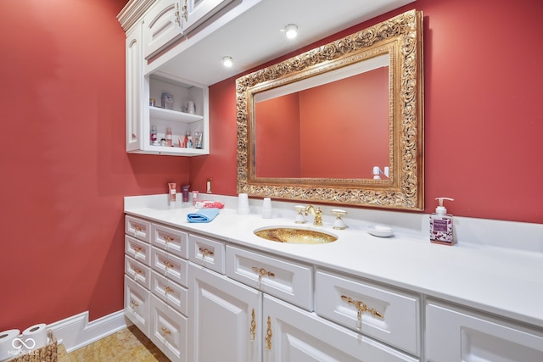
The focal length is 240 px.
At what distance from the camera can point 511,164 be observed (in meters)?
0.85

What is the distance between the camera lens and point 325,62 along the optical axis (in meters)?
1.30

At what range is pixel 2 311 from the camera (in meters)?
1.44

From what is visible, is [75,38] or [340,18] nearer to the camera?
[340,18]

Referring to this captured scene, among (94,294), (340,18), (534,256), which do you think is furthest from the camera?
(94,294)

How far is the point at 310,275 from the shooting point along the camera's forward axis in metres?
0.80

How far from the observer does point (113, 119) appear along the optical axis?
185cm

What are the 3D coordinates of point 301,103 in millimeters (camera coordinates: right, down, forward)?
(178, -462, 1439)

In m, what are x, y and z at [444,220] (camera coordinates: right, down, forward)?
(0.66, 0.15, 0.93)

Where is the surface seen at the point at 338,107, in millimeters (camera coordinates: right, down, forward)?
(355, -394, 1298)

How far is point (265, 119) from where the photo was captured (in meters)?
1.64

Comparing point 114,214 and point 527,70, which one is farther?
point 114,214

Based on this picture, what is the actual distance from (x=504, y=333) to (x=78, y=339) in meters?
2.32

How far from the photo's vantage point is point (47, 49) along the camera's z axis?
1575 mm

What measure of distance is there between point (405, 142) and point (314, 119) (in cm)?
51

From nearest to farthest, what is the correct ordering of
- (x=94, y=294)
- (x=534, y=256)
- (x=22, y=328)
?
(x=534, y=256), (x=22, y=328), (x=94, y=294)

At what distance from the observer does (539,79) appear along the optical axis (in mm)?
806

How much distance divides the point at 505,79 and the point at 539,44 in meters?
0.12

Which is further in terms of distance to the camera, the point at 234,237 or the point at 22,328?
the point at 22,328

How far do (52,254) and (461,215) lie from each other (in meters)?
2.32

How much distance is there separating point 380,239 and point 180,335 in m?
1.15

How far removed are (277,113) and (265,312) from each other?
1.14 m

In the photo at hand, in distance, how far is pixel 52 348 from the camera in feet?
4.46
